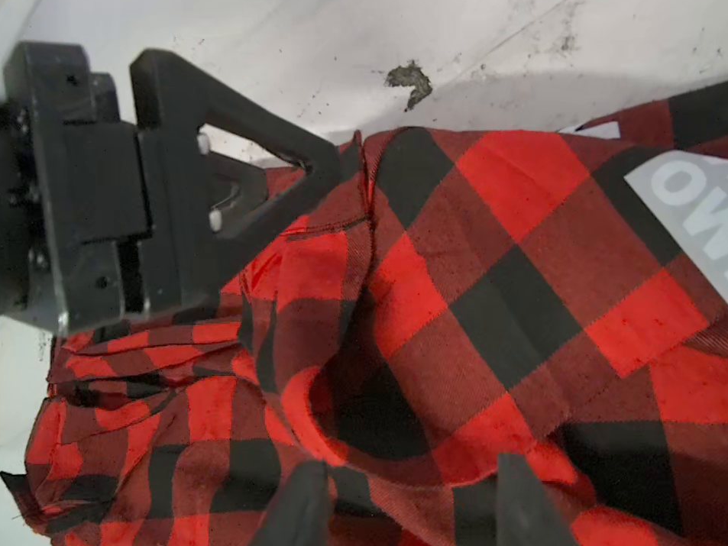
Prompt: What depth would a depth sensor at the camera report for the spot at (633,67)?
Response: The distance from the camera to the spot at (633,67) is 21.7 cm.

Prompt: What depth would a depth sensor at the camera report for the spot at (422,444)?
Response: The distance from the camera to the spot at (422,444) is 21.7 cm.

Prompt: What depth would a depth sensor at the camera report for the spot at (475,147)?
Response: The distance from the camera to the spot at (475,147) is 20.7 cm.

